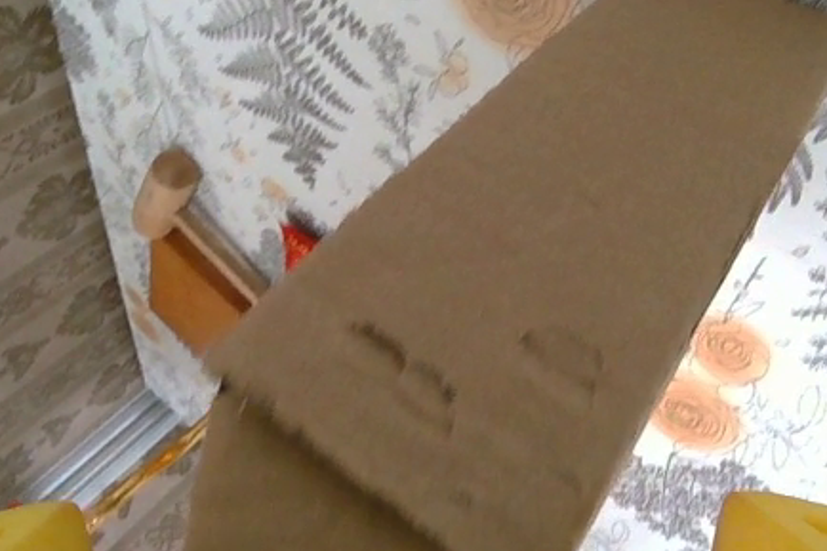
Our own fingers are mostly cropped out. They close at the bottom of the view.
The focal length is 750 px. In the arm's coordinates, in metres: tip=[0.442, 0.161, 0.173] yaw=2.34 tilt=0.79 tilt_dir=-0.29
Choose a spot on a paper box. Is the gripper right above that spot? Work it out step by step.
Paper box: at (429, 414)
Going straight down, the gripper lands at: (403, 534)
Offset right in the image ≈ -0.006 m (measured parallel to the ground, though from here the point appears right of the landing spot)
Offset up in the image ≈ 0.007 m
Image right, in the arm's axes = (cos(yaw), sin(yaw)) = (cos(2.34), sin(2.34)) = (-0.696, 0.718)
Image up, in the arm's axes = (-sin(yaw), cos(yaw)) = (-0.718, -0.696)
Move = offset right × image right + offset up × image up = -0.006 × (-0.696, 0.718) + 0.007 × (-0.718, -0.696) = (-0.001, -0.009) m
Target = tip + move = (0.442, 0.161) + (-0.001, -0.009) = (0.441, 0.152) m
Distance to move = √((-0.001)² + (-0.009)²) = 0.009 m
Lined up (within 0.02 m)? 0.009 < 0.02, so yes
